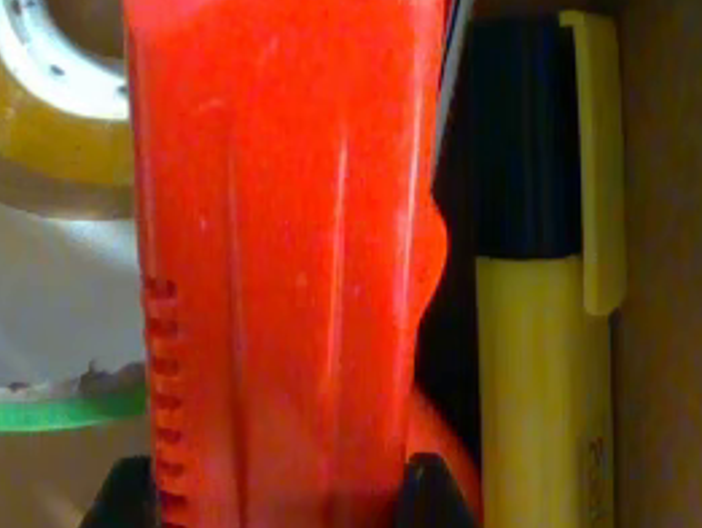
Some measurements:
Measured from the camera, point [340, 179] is 7.0 cm away.
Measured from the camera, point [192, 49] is 6.4 cm away.
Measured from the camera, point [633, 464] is 13.3 cm away.
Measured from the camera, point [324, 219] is 7.1 cm away.
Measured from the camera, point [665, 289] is 11.7 cm away.
